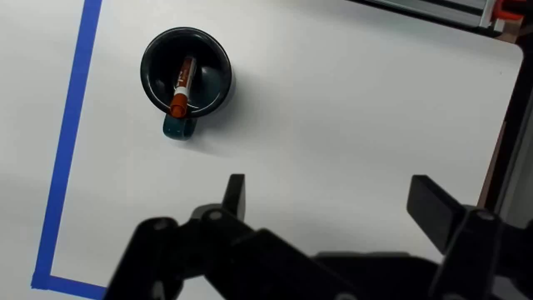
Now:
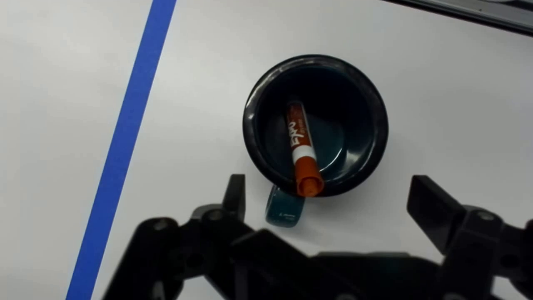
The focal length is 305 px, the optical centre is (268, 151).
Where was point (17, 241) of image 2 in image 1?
[13, 155]
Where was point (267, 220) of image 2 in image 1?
[165, 133]
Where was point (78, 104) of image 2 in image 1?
[42, 60]
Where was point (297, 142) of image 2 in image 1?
[178, 84]
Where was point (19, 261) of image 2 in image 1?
[17, 168]
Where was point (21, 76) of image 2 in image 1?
out of view
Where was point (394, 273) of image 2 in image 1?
on the gripper
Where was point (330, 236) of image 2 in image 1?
[223, 149]
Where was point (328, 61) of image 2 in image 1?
[192, 32]
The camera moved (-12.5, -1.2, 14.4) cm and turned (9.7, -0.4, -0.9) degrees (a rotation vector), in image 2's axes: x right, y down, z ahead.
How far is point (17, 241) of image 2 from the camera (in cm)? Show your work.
Same point in image 1: (13, 155)
Lens distortion: small
With the camera's turn undone = (13, 155) rotated by (-9.7, 0.4, 0.9) degrees = (12, 203)
Disparity in y = 203 - 241 = -38 px
Pixels from centre = 203 - 151 = 52 px
Depth = (focal length · move down - pixels from centre · move ahead) / disparity = (305 · (-1.2) - 52 · 14.4) / (-38) = (-366 - 748.8) / (-38) = -1114.8 / (-38) = 29.3 cm
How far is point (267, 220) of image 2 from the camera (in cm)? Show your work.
Same point in image 1: (165, 133)
Lens distortion: small
With the camera's turn undone = (165, 133) rotated by (-9.7, 0.4, 0.9) degrees = (167, 183)
Disparity in x = 167 - 267 = -100 px
Pixels from centre = 167 - 268 = -101 px
Depth = (focal length · move right - pixels from centre · move ahead) / disparity = (305 · (-12.5) - (-101) · 14.4) / (-100) = (-3812.5 - (-1454.4)) / (-100) = -2358.1 / (-100) = 23.6 cm
